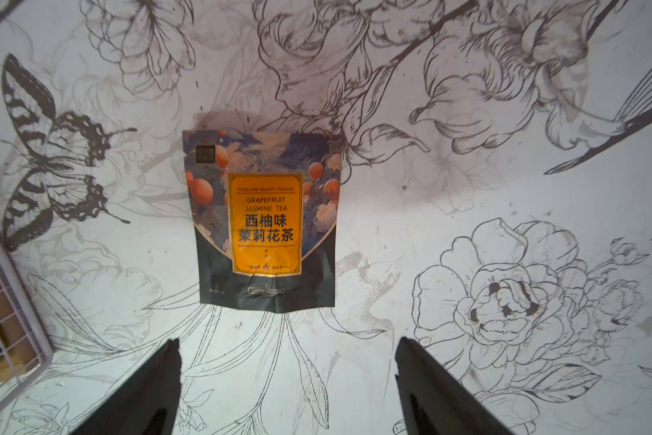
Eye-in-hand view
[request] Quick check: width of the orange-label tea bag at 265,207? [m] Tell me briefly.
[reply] I'd estimate 0.037 m.
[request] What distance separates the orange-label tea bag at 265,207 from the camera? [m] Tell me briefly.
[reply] Somewhere near 0.136 m.
